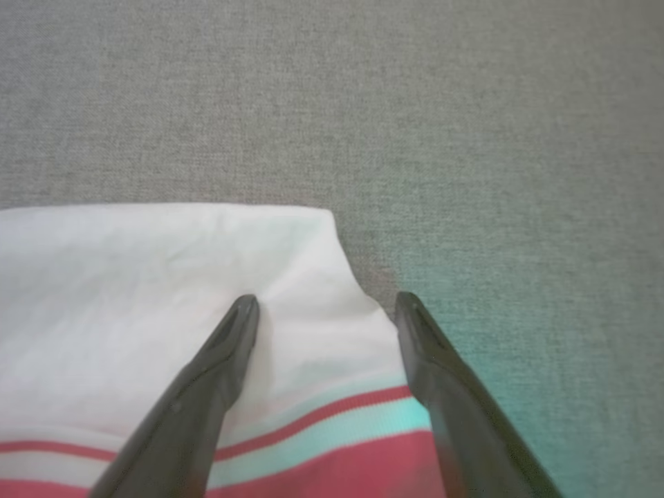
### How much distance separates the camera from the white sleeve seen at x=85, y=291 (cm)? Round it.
10 centimeters

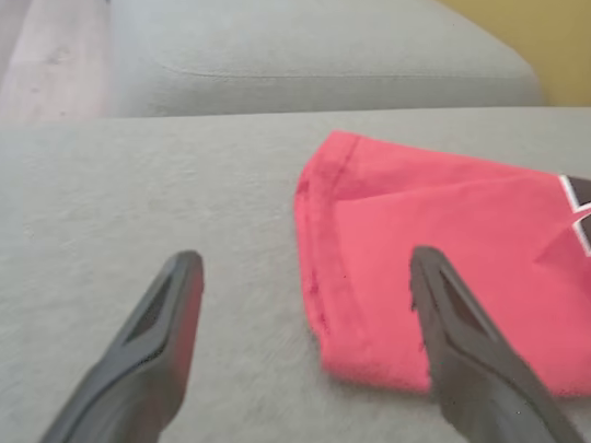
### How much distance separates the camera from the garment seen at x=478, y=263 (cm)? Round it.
26 centimeters

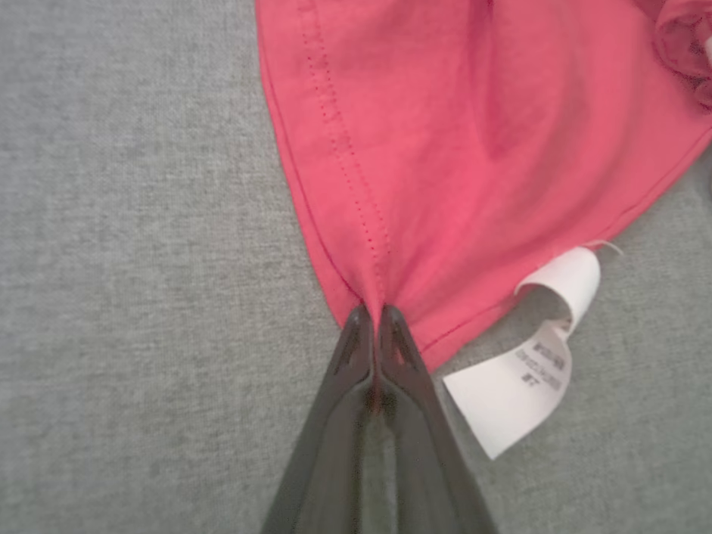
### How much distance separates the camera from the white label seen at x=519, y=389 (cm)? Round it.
10 centimeters

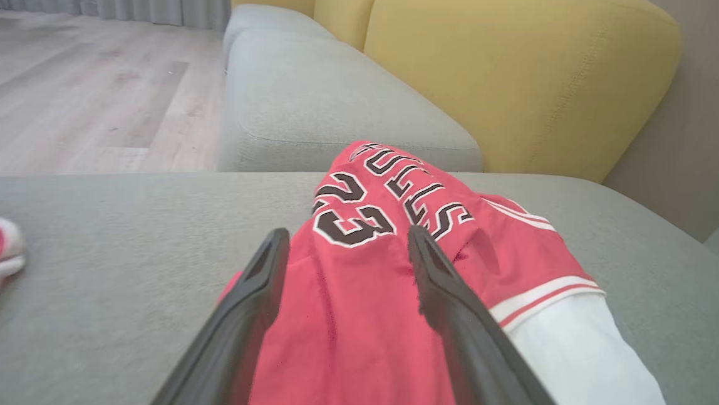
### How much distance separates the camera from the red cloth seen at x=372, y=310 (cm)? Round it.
19 centimeters

